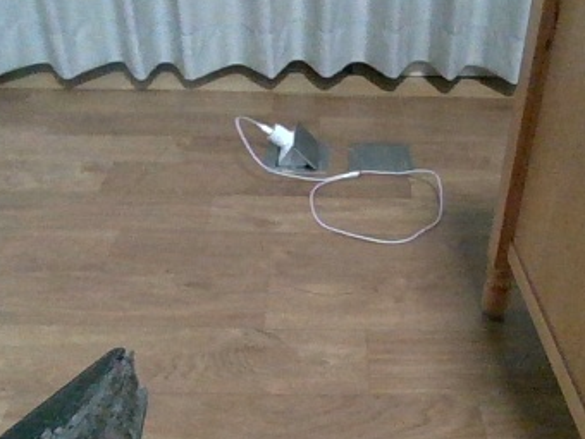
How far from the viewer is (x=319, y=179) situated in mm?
1266

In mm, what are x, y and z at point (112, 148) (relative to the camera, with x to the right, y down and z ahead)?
(-347, -137, 1372)

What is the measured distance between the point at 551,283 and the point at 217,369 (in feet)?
1.370

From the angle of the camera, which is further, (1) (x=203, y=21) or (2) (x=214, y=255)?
(1) (x=203, y=21)

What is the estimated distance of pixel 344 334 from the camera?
912 mm

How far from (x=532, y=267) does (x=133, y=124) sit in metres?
0.958

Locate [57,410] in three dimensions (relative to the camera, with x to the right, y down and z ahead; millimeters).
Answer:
(-28, 23, 83)

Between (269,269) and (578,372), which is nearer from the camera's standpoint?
(578,372)

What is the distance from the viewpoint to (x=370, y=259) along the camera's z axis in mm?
1054

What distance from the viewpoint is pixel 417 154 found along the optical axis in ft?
4.459

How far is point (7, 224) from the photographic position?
1.139 metres

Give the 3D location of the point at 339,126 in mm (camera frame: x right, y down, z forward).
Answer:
(103, -197, 1468)

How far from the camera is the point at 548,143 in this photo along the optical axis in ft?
2.292

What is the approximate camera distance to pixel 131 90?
5.312 feet

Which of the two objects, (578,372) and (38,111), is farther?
(38,111)

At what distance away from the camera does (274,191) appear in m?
1.229

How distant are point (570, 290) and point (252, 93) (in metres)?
1.098

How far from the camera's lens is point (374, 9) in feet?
5.118

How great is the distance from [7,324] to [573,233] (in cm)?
72.9

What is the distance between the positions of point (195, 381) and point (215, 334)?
8.6 centimetres

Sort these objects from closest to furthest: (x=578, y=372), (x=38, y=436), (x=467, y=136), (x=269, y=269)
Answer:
1. (x=38, y=436)
2. (x=578, y=372)
3. (x=269, y=269)
4. (x=467, y=136)

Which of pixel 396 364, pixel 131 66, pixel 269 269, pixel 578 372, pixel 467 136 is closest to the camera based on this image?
pixel 578 372

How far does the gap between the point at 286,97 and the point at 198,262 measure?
65.6 cm
